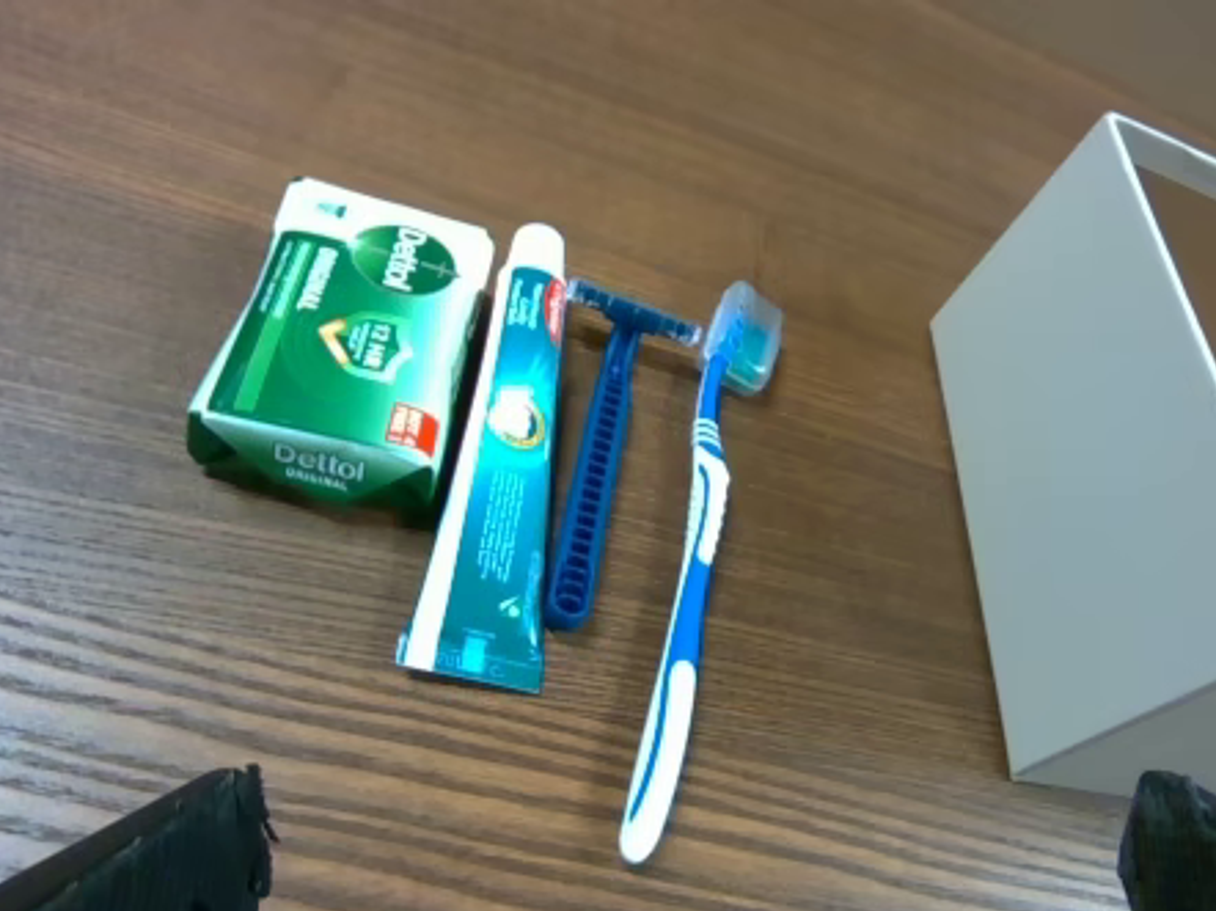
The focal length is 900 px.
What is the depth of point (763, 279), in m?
0.338
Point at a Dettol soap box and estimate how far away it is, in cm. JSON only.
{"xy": [323, 403], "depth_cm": 20.6}
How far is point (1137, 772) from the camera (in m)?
0.249
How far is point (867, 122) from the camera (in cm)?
43.7
